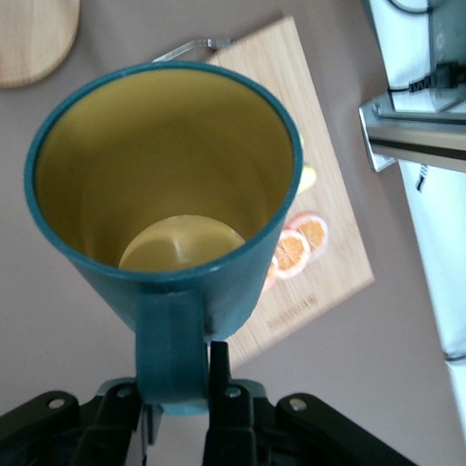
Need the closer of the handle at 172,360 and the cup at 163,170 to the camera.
the handle
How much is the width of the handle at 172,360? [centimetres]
about 1.9 centimetres
